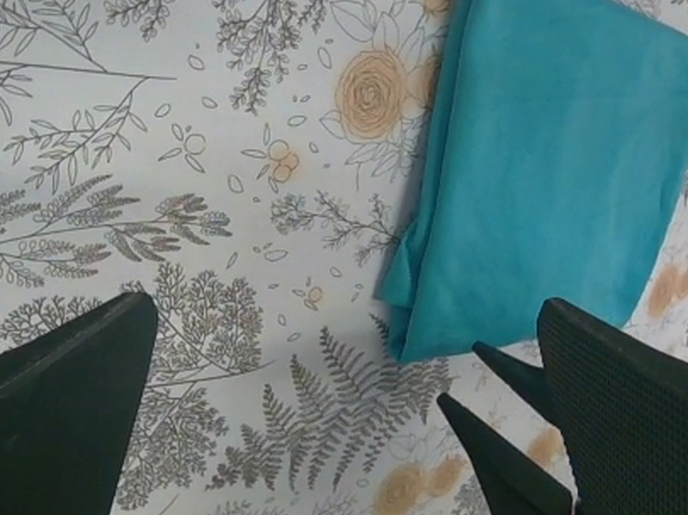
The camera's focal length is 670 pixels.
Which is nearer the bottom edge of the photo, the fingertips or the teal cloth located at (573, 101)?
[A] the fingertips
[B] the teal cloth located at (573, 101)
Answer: [A]
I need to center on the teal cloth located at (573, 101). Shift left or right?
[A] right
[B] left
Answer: [A]
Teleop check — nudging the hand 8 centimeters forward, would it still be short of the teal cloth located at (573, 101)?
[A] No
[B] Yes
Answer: [B]
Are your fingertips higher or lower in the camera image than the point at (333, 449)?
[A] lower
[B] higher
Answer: [B]
